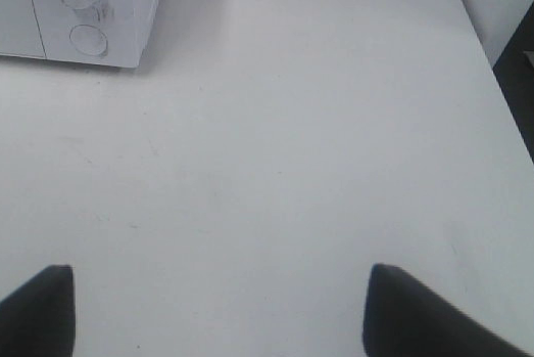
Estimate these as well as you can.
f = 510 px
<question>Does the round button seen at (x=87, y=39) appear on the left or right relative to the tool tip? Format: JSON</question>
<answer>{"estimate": "left"}</answer>
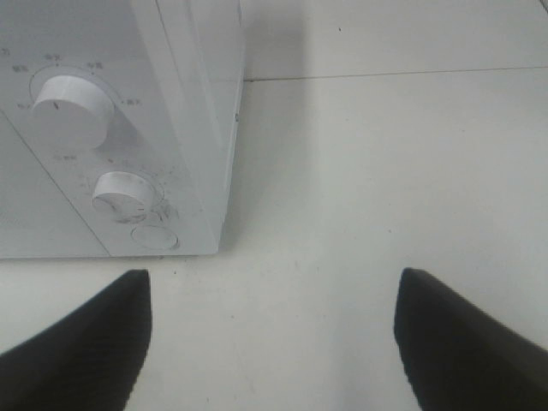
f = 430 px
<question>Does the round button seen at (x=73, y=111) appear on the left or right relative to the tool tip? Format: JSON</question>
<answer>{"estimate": "left"}</answer>
